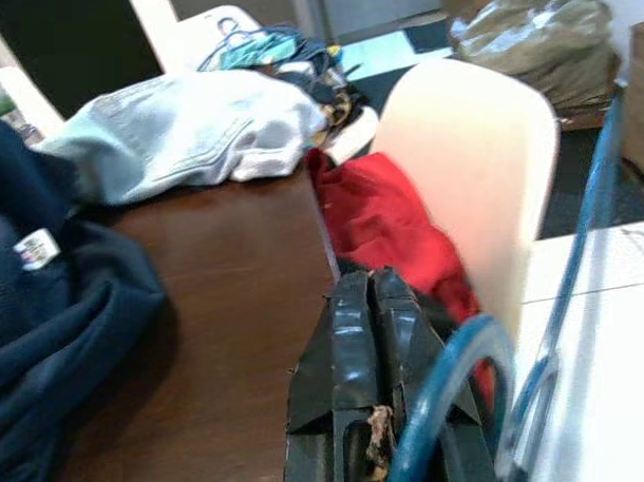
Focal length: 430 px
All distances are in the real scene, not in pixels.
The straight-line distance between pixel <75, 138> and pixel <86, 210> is 5.8 centimeters.
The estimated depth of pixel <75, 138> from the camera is 32.9 centimeters.
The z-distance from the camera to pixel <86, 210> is 35.1 centimeters.
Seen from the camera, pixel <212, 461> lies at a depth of 15.6 centimeters.
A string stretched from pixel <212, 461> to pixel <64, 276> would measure 16.0 centimeters.
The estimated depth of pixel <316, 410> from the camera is 6.2 centimeters.
